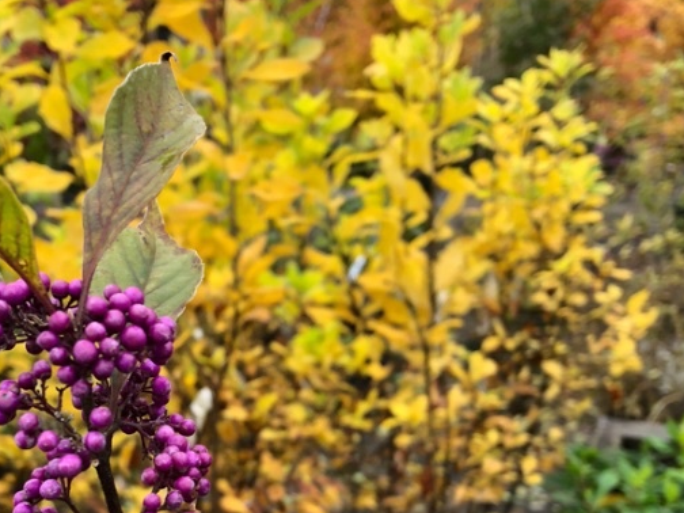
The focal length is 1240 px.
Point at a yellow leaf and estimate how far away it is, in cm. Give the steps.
Location: (37, 178)
Endpoints: (4, 171), (69, 183)
Apparent size = sqrt((69 - 4)^2 + (183 - 171)^2) = 66 px
Actual size ≈ 4.2 cm
Depth = focal length * actual size / apparent size = 1240 * 4.2 / 66 = 78.9 cm
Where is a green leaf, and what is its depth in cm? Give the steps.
Location: (135, 156)
Endpoints: (83, 292), (170, 67)
Apparent size = sqrt((170 - 83)^2 + (292 - 67)^2) = 241 px
Actual size ≈ 6.1 cm
Depth = focal length * actual size / apparent size = 1240 * 6.1 / 241 = 31.4 cm
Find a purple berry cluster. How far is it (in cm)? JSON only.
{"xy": [72, 441], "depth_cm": 32.2}
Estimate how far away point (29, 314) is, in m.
0.314
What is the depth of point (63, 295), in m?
0.317
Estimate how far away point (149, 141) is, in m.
0.311
